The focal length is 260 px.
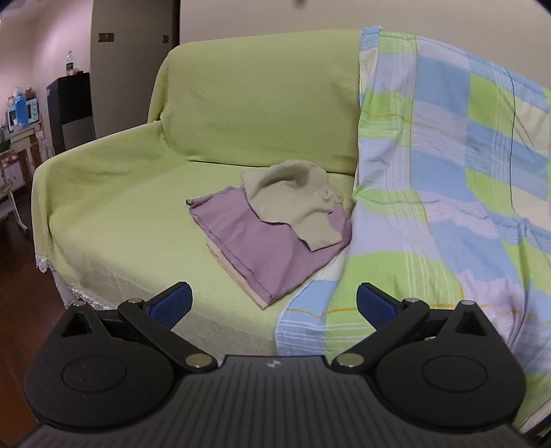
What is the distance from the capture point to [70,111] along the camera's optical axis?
1442 mm

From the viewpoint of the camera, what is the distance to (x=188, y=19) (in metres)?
1.109

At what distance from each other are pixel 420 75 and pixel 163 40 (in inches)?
84.51

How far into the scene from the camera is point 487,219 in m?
0.457

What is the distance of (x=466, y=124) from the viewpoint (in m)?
0.579

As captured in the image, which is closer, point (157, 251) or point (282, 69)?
point (157, 251)

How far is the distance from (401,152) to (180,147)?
0.851 m

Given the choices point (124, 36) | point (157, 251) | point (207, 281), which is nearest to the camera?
point (207, 281)

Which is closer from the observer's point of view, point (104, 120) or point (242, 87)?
point (242, 87)

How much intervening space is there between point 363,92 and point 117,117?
6.299ft

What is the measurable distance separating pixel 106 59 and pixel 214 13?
1122 mm

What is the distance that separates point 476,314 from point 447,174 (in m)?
0.705

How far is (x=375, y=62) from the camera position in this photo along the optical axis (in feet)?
2.090

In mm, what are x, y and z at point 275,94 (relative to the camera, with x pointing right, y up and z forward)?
(0, 449, 807)

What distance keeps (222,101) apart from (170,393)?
39.02 inches

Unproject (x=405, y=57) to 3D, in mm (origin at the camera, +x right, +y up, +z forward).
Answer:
(405, 523, 596)

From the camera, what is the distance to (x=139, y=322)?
0.245 ft

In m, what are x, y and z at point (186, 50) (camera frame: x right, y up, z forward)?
(-0.373, 0.730, 0.846)

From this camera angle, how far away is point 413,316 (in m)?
0.079

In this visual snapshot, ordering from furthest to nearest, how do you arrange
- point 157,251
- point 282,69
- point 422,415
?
point 282,69 > point 157,251 > point 422,415

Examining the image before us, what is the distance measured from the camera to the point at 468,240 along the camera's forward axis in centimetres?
38.0

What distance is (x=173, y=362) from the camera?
58 millimetres

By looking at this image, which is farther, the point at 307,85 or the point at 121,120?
the point at 121,120
